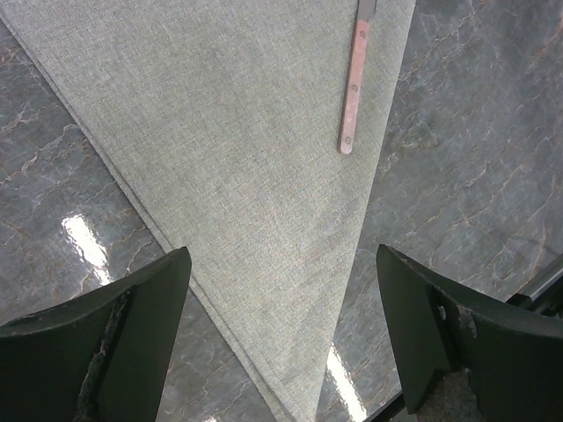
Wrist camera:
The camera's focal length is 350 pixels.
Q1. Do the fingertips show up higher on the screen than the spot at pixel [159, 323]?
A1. Yes.

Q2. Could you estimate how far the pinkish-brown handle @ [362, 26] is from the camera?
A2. 12 inches.

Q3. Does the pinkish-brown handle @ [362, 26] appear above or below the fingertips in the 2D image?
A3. Above.

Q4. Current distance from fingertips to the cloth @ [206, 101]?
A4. 6 inches.

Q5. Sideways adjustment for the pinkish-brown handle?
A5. 3 inches right.

